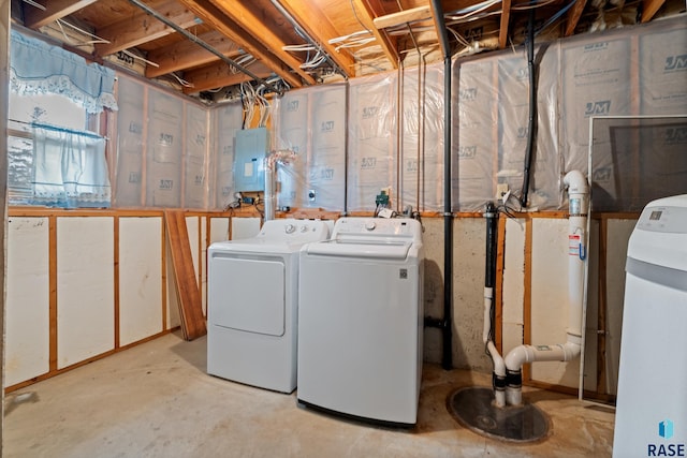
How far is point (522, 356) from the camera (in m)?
1.85
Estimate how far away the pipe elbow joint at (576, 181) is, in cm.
183.9
